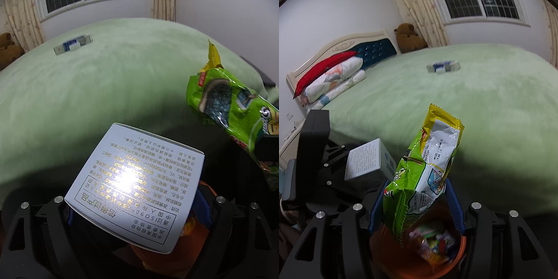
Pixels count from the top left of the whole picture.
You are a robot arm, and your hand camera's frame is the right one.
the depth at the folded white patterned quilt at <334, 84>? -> roughly 890 millimetres
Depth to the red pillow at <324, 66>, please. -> roughly 803 millimetres
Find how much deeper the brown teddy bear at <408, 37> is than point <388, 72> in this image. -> roughly 1086 millimetres
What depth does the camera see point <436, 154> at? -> roughly 107 millimetres
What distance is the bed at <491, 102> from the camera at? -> roughly 194 millimetres
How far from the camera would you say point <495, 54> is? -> roughly 532 millimetres
